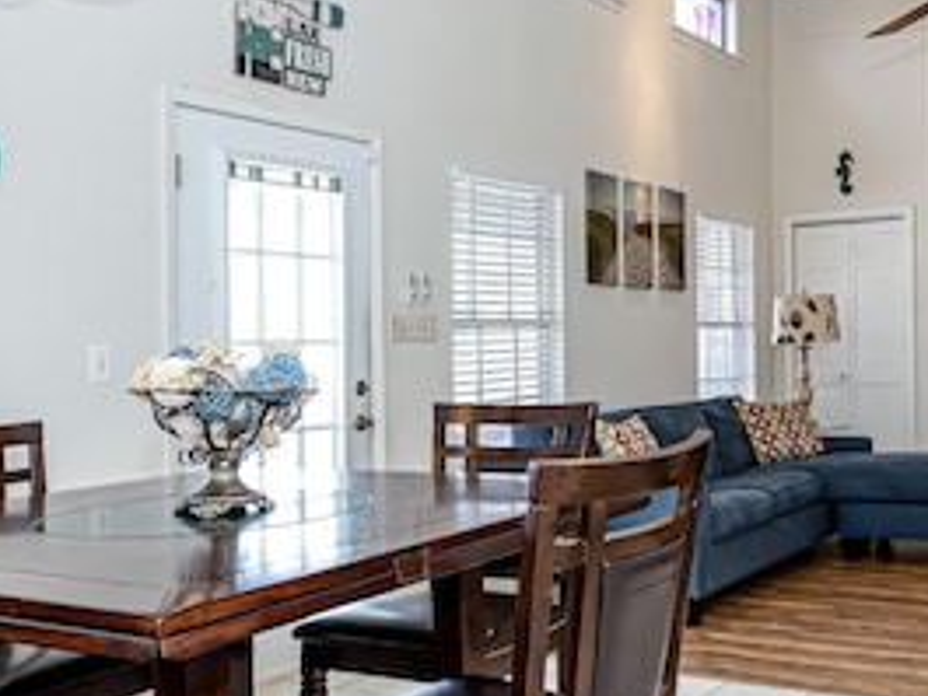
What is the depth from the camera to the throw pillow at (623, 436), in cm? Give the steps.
Edge pixels: (594, 439), (657, 439)
True span across the line of sight ≈ 27.9 cm
Apparent span = 657 − 594 = 63 px
Focal length ≈ 1280 px
Distance from the camera = focal length × true span ÷ apparent span = 1280 × 27.9 ÷ 63 = 566.9 cm
